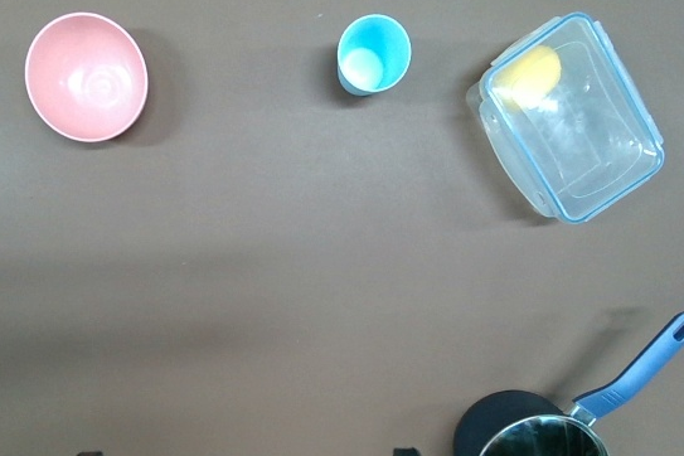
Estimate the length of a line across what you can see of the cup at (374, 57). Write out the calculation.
Physical span ≈ 8.5 cm
Edge pixels: (374, 14), (374, 92)
Span in the image = 92 − 14 = 78 px
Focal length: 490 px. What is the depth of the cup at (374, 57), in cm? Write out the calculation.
Depth = focal length × physical span ÷ span in the image = 490 × 8.5 ÷ 78 = 53.4 cm
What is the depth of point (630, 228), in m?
0.611
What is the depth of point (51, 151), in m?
0.591
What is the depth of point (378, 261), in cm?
61.9
